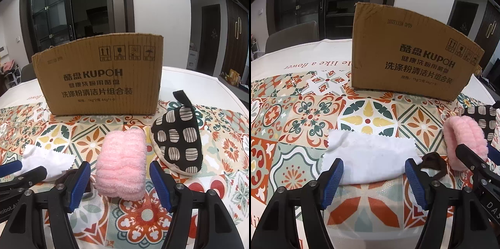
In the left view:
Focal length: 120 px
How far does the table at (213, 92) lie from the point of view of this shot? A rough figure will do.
Estimated at 33 cm.
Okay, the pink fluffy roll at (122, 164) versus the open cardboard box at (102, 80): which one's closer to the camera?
It's the pink fluffy roll.
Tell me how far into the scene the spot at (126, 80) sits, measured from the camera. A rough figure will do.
Maybe 18 cm.
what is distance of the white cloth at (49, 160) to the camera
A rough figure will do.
The white cloth at (49, 160) sits about 16 cm away.
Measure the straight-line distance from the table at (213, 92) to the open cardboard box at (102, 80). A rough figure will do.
Around 40 cm.
